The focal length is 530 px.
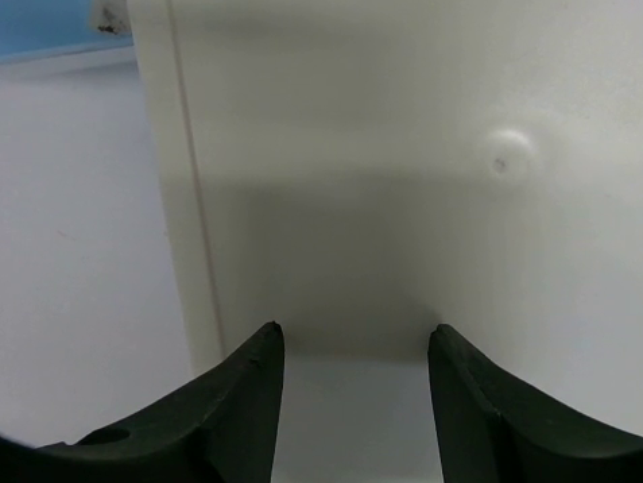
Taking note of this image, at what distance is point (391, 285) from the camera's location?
0.146m

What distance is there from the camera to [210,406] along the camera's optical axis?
88mm

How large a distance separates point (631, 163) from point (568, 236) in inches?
0.93

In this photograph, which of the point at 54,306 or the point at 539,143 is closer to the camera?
the point at 539,143

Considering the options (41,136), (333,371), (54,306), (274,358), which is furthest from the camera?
(54,306)

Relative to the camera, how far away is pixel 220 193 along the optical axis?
145mm

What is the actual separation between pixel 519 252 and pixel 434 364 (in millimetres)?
38

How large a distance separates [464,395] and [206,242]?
8.4 cm

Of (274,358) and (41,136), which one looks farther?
(41,136)

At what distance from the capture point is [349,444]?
163 millimetres

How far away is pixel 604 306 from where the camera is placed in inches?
5.49

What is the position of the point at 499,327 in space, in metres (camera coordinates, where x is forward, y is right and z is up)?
(0.145, 0.050, -0.024)

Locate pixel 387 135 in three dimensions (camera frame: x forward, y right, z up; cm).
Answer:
(13.5, 1.7, 2.7)

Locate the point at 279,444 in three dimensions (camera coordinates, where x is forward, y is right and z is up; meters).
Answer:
(0.165, -0.013, -0.064)

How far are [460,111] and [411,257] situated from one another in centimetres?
4.0

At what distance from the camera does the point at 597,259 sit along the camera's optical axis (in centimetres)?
13.6

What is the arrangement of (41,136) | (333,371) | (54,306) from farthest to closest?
(54,306) → (41,136) → (333,371)

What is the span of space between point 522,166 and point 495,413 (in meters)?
0.073

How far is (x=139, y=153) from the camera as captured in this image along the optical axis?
1.023 ft

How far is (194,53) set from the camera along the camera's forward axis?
13.6 cm

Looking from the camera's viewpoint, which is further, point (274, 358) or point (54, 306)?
point (54, 306)

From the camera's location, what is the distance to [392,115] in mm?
134

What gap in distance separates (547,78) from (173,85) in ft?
0.305
